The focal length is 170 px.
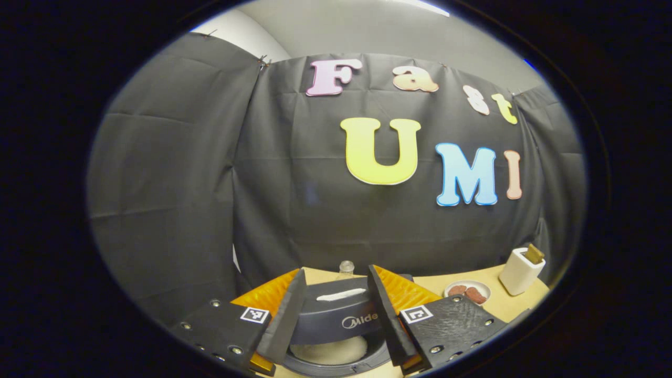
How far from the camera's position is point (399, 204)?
647mm

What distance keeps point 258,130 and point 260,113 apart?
0.119 m

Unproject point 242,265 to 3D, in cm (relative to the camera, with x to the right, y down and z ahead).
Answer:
(-52.4, 48.8, 74.4)

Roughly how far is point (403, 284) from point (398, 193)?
583mm

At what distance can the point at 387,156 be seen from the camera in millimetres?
656

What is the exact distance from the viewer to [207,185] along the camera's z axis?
57.8 cm

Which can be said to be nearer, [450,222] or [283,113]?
[450,222]

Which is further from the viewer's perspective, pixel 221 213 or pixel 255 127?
pixel 255 127

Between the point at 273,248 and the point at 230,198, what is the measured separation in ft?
1.132

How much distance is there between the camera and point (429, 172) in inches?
24.83

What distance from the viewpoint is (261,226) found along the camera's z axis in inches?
27.91

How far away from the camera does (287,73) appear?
0.747 m

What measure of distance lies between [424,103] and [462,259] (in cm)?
90.0

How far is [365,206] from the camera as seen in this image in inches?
26.10

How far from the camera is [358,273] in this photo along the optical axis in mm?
671

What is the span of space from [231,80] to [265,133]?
1.584 ft

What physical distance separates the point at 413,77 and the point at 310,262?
47.87 inches

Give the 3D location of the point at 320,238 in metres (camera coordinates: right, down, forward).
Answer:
(-0.064, 0.236, 0.688)

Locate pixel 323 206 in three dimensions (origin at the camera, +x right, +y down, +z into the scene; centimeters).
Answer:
(-5.0, 7.7, 68.1)

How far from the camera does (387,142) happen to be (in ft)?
2.158

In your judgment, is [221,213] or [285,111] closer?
[221,213]
